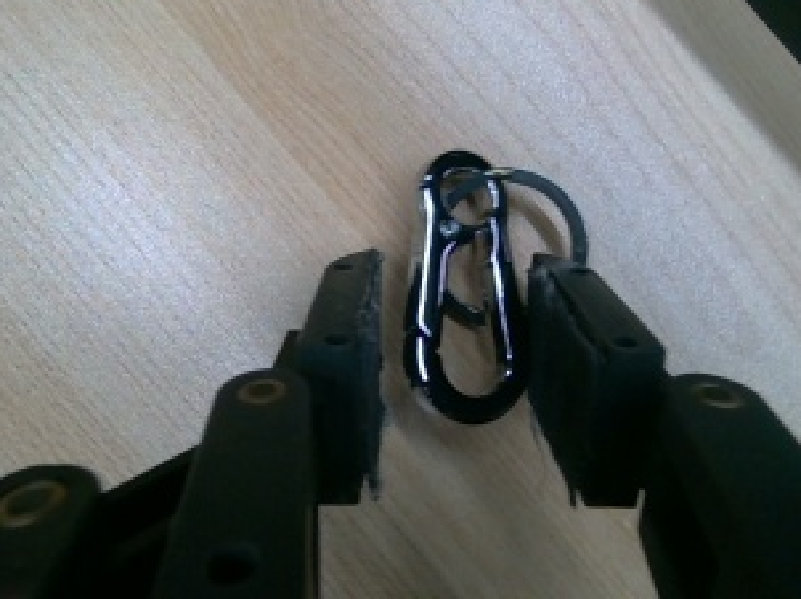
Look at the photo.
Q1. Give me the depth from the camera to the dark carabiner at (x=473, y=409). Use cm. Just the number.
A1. 9.2

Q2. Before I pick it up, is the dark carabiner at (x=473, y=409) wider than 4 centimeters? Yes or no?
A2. no

